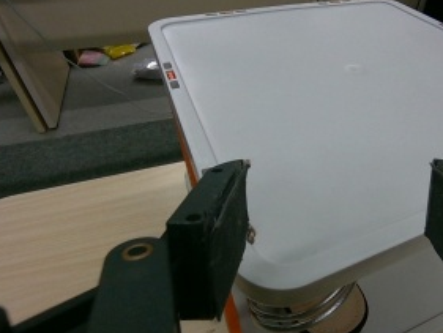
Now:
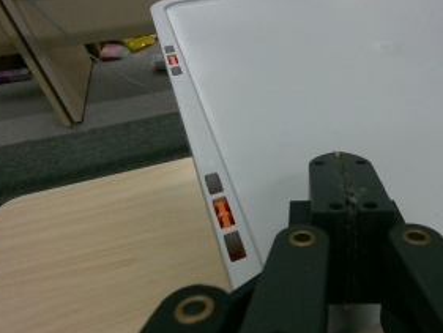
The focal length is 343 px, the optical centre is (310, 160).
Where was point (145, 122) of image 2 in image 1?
[123, 130]
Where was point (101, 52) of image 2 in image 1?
[80, 59]
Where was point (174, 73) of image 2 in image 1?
[172, 86]
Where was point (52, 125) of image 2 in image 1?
[25, 130]
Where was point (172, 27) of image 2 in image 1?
[169, 46]
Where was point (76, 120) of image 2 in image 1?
[51, 126]
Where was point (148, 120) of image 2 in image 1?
[127, 128]
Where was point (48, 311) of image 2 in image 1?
[37, 303]
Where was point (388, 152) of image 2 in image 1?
[348, 155]
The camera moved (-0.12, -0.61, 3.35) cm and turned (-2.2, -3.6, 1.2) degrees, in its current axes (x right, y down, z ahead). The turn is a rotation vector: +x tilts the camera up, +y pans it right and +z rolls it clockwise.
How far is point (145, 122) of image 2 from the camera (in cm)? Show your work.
Same point in image 1: (123, 130)
Lens distortion: small
With the camera's turn undone = (123, 130) rotated by (2.2, 3.6, -1.2) degrees = (149, 121)
Shift in x = 149 − 145 = 4 px, too small to triangulate
Depth ≈ 146.8 cm
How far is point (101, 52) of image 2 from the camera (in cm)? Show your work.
Same point in image 1: (80, 59)
Lens distortion: small
With the camera's turn undone = (80, 59) rotated by (2.2, 3.6, -1.2) degrees = (105, 53)
Shift in x = 105 − 101 = 4 px, too small to triangulate
Depth ≈ 189.9 cm
